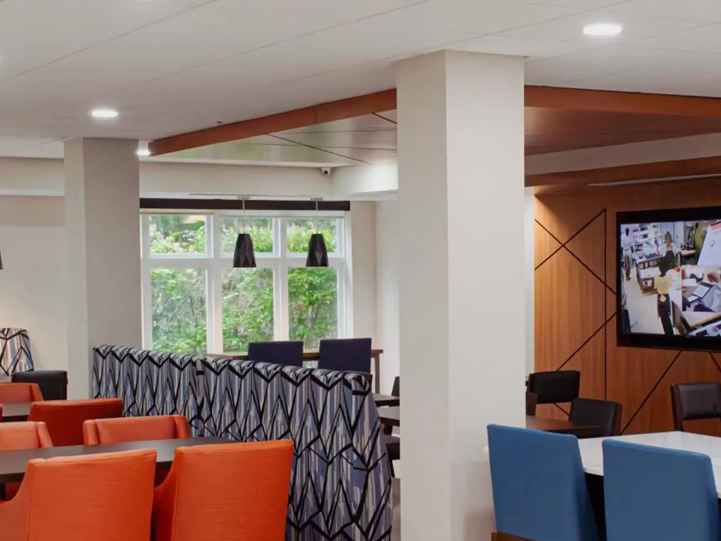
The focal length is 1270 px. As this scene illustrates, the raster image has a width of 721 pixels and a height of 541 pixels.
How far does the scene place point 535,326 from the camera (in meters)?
11.1

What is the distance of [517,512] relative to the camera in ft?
17.0

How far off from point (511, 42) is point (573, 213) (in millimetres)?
5462

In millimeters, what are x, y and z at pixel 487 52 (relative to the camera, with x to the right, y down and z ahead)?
(563, -960, 5640)

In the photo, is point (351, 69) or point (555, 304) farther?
point (555, 304)

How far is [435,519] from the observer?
224 inches

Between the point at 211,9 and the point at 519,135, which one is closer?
the point at 211,9

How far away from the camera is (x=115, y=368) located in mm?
8876

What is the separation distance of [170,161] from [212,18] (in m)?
7.45

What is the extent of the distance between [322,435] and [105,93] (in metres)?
2.18

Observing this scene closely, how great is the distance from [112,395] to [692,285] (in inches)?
171

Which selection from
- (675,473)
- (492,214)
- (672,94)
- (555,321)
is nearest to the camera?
(675,473)

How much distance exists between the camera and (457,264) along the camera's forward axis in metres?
5.64

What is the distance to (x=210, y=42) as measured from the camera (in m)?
5.38

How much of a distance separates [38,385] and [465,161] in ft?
16.9

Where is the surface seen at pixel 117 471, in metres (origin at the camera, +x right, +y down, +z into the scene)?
(-1.04, 0.86, 5.46)

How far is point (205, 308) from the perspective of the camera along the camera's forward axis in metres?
14.5

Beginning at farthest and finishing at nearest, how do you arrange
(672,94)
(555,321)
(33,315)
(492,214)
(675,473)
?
(33,315) → (555,321) → (672,94) → (492,214) → (675,473)

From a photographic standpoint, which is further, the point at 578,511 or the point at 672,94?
the point at 672,94

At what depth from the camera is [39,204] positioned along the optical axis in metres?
12.8

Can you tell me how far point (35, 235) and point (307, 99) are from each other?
6417mm

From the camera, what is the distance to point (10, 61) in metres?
5.93

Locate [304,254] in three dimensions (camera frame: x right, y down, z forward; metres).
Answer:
(-0.65, -0.18, 15.04)
